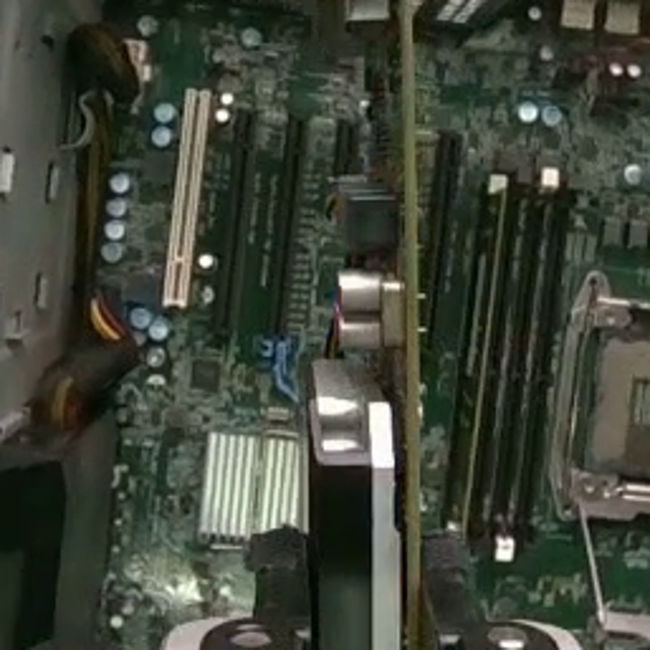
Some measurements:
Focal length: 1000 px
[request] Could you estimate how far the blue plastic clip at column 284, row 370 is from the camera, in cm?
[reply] 40.2 cm, roughly.
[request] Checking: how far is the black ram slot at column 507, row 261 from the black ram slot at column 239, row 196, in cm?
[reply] Roughly 11.2 cm in a straight line.
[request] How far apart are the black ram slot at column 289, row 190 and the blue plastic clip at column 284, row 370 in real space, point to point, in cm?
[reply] 7.2 cm
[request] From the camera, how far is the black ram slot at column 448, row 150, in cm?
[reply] Close to 40.3 cm.
